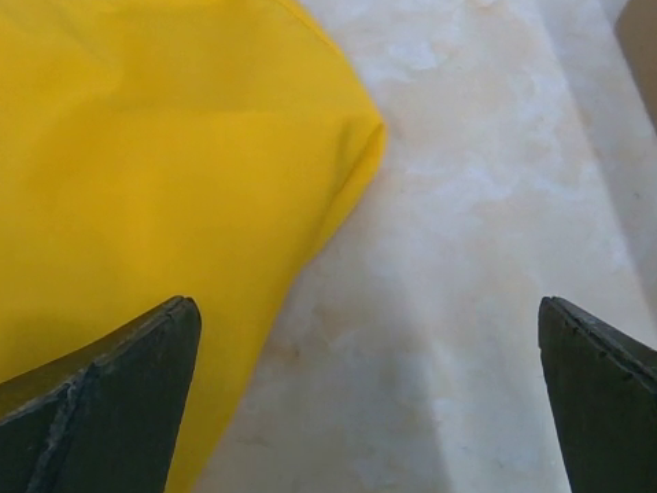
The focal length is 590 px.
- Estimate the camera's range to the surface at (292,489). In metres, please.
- 0.185 meters
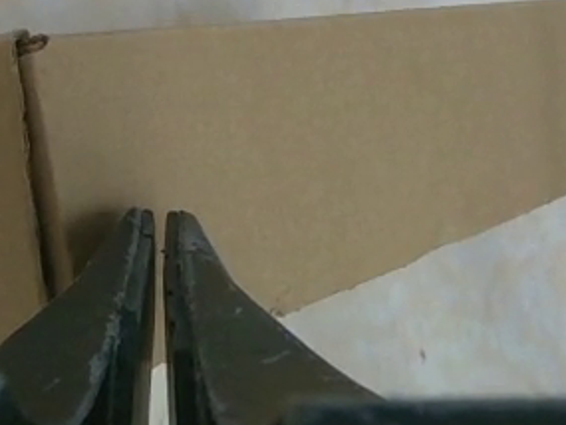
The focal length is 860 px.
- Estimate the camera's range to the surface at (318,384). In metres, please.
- 0.082 meters
